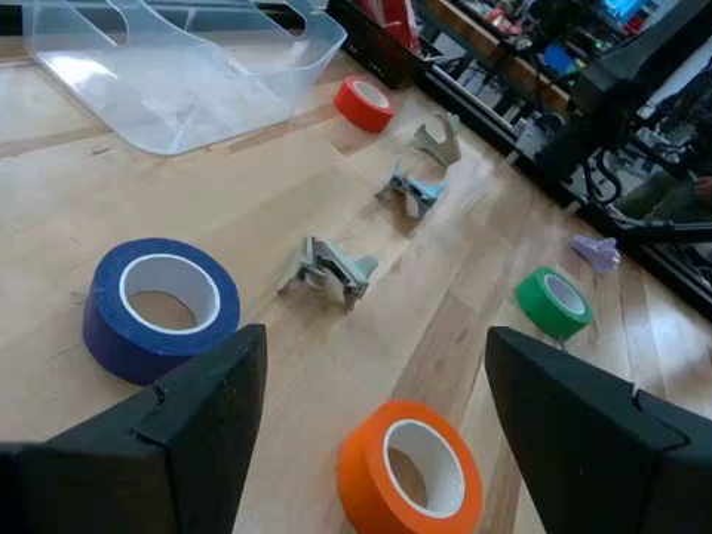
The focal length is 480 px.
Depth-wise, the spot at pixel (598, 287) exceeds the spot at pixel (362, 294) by 10.3in.
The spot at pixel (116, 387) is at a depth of 7.3in.
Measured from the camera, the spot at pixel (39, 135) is 10.0in away.
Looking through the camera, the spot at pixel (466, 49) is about 73.3in away.
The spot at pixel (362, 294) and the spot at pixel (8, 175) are 7.6in apart.
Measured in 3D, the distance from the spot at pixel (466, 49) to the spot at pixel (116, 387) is 77.3in.
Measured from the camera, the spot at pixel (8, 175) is 8.8in away.
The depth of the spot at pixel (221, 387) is 2.9in.
